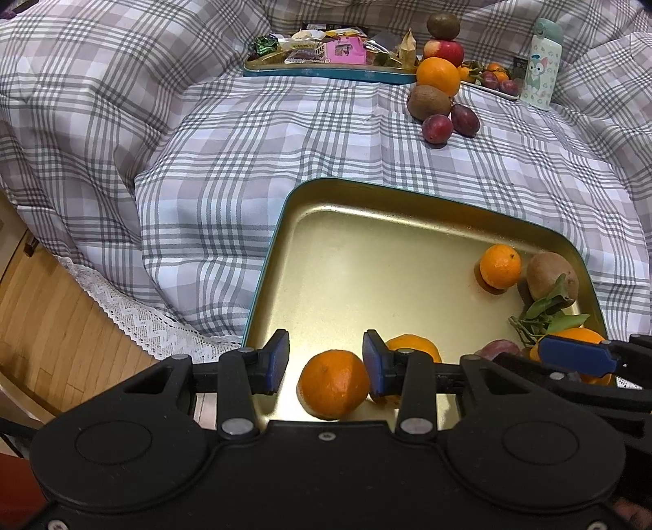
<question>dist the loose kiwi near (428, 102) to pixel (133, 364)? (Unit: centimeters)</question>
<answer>100.0</answer>
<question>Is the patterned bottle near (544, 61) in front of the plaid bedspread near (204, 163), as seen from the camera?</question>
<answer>No</answer>
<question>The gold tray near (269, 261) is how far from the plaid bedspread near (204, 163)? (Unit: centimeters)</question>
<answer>18.0</answer>
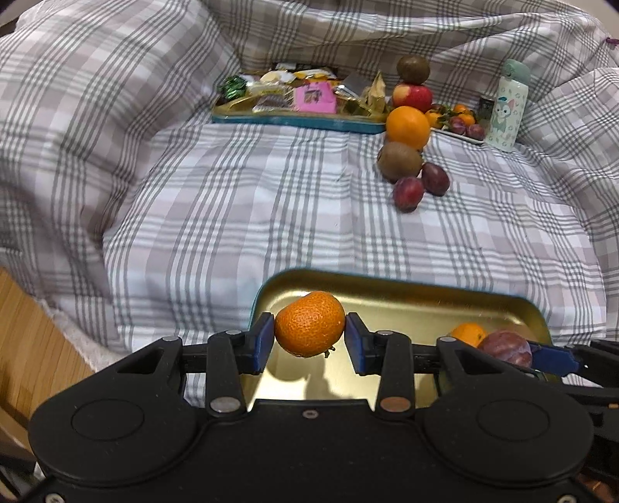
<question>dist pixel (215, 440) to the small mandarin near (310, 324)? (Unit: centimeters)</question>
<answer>9.0</answer>
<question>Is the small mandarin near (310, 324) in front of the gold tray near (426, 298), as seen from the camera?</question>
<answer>Yes</answer>
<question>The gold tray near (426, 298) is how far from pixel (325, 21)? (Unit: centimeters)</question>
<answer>48.8</answer>
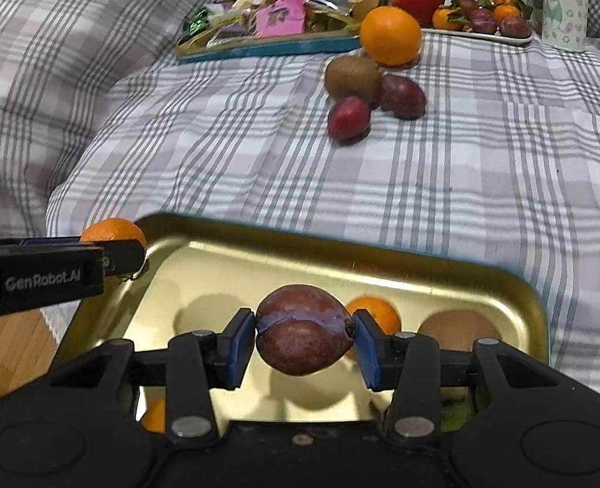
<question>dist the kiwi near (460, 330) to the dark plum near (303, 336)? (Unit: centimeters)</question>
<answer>10.7</answer>
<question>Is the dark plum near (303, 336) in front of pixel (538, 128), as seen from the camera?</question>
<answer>Yes</answer>
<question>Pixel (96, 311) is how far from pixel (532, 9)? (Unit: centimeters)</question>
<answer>62.3</answer>
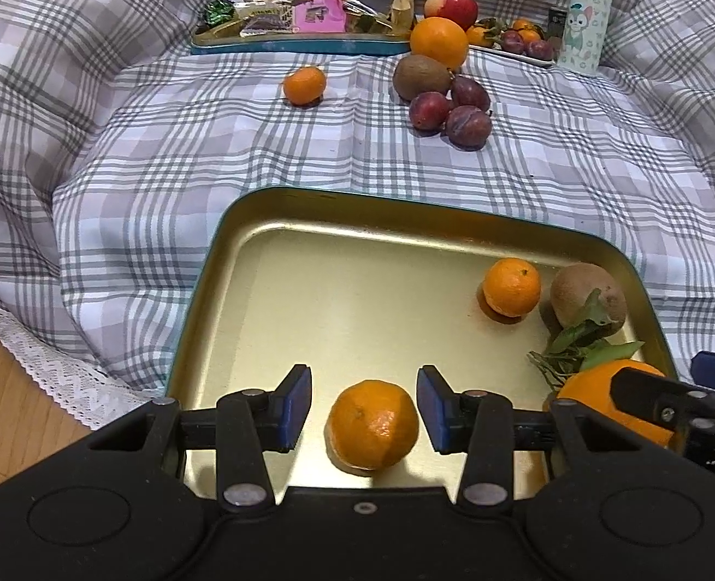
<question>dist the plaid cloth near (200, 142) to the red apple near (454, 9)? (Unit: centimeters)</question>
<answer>37.7</answer>
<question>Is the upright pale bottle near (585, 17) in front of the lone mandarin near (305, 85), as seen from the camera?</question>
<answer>No</answer>
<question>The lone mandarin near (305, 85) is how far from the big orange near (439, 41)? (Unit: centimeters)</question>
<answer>16.9</answer>
